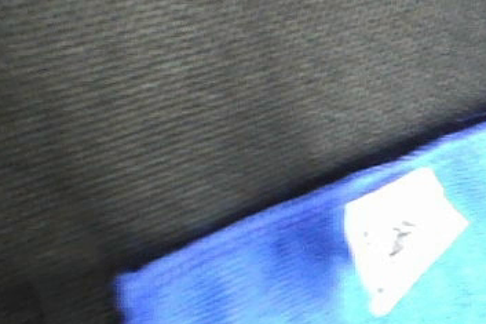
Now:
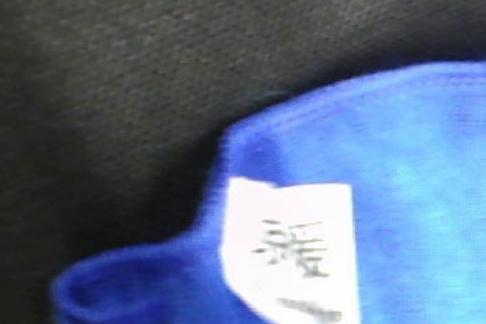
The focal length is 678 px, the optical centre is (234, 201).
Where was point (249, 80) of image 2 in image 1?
[453, 97]
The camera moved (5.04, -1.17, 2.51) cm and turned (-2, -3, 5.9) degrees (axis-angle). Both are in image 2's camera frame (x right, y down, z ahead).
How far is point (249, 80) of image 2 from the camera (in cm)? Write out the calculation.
Match in image 1: (453, 97)
Lens distortion: small
Corrected for the turn = (453, 97) rotated by (2, 3, -5.9) degrees = (481, 46)
Shift in x = 481 - 249 = 232 px
Pixels from centre = 481 - 234 = 247 px
Depth = (focal length · move right - pixels from centre · move ahead) / shift = (678 · 5.04 - 247 · 2.51) / 232 = (3417.12 - 619.97) / 232 = 2797.15 / 232 = 12.1 cm
